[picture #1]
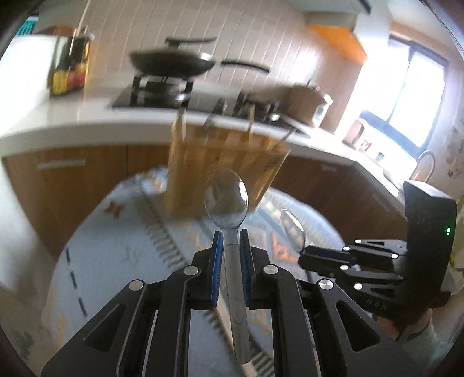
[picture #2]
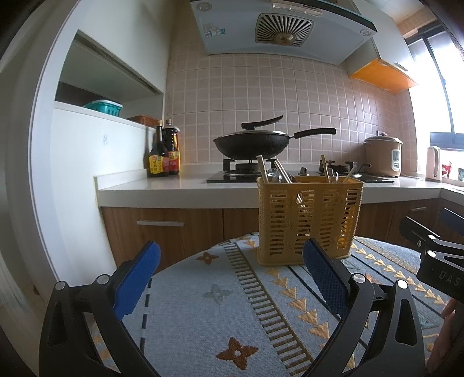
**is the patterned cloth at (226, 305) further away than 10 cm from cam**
yes

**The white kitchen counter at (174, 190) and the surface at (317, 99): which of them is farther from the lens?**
The surface at (317, 99) is more distant.

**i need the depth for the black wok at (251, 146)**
I'd say 61 cm.

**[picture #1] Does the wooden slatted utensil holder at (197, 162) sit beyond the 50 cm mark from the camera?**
no

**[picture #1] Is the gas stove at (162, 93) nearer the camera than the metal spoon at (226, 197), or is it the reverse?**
Should be the metal spoon.

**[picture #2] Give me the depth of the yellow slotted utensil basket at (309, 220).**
About 26 cm from the camera.

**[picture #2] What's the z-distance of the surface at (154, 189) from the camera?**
Around 43 cm.

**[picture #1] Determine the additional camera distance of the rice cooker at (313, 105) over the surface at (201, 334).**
72 cm behind.

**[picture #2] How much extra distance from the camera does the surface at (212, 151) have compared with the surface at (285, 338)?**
Roughly 85 cm farther from the camera.

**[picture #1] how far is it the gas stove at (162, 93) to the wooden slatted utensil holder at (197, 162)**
Roughly 42 cm in a straight line.

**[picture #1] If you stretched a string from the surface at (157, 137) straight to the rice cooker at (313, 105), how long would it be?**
Approximately 93 cm.

